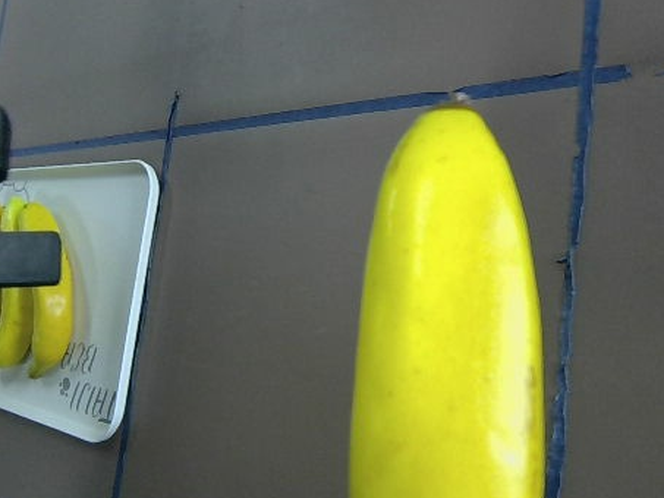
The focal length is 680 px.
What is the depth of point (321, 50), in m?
0.542
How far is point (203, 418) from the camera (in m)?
0.559
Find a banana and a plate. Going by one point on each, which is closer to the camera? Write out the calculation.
Banana: pixel (447, 415), depth ≈ 12.4 cm
Plate: pixel (101, 202), depth ≈ 69.3 cm
Depths: 12.4 < 69.3
Closer to the camera: banana
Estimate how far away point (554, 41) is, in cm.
42.3
